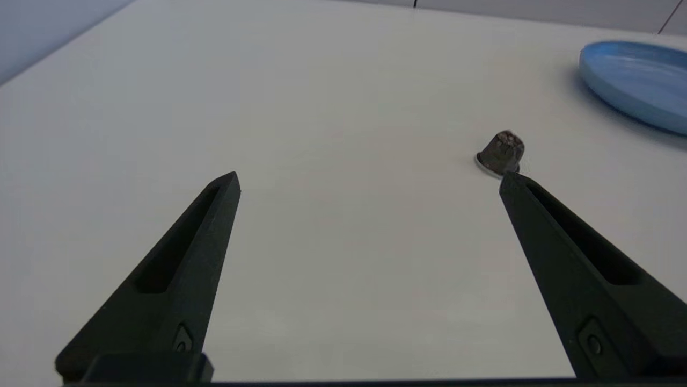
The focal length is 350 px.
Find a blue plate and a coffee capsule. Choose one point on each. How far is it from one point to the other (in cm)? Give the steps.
Blue plate: at (639, 81), depth ≈ 41.9 cm
Coffee capsule: at (502, 153), depth ≈ 26.6 cm
Gap across the image ≈ 26.0 cm
Depth gap = 41.9 − 26.6 = 15.3 cm
Total distance = √(gap across the image² + depth gap²) = √(26.0² + 15.3²) = 30.2 cm
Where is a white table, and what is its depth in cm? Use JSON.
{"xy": [332, 97], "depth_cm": 34.3}
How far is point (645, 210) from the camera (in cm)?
26.1
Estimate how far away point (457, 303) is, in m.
0.192
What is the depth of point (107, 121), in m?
0.287
